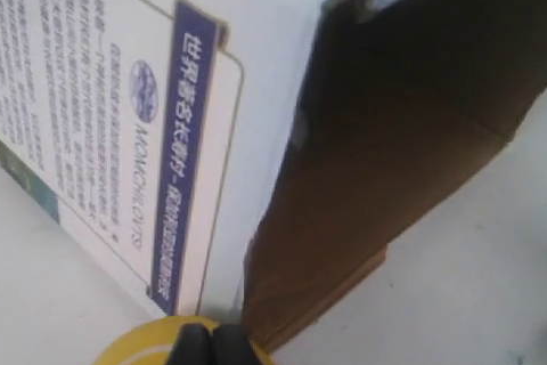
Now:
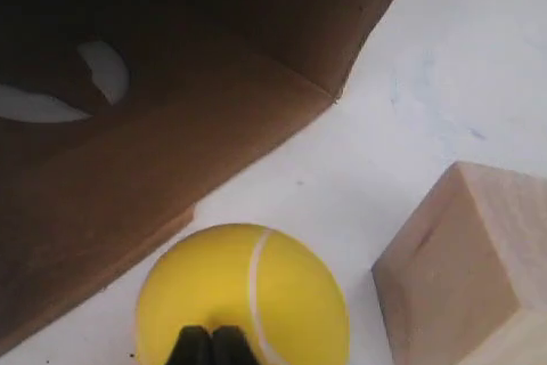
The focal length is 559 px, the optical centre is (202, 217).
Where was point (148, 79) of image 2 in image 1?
[329, 123]
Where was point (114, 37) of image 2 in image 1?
hidden
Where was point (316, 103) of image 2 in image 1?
[490, 147]
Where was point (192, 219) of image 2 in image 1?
[383, 261]
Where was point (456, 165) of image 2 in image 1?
out of view
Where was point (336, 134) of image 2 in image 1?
[512, 178]
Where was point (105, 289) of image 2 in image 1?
[316, 321]
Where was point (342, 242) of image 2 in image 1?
[531, 289]
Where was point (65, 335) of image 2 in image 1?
[289, 360]
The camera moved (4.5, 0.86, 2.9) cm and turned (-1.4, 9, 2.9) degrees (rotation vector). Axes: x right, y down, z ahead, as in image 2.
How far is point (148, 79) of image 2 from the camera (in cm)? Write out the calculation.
Same point in image 1: (329, 123)
Lens distortion: small
Corrected for the turn = (329, 123) rotated by (1.4, -9, -2.9) degrees = (234, 107)
Disparity in x = 234 - 148 = 86 px
Pixels from centre = 234 - 202 = 32 px
Depth = (focal length * move right - pixels from centre * move ahead) / disparity = (559 * 4.5 - 32 * 2.9) / 86 = (2515.5 - 92.8) / 86 = 2422.7 / 86 = 28.2 cm
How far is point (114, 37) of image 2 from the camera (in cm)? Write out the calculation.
Same point in image 1: hidden, so can't triangulate
Estimated depth: about 30.7 cm
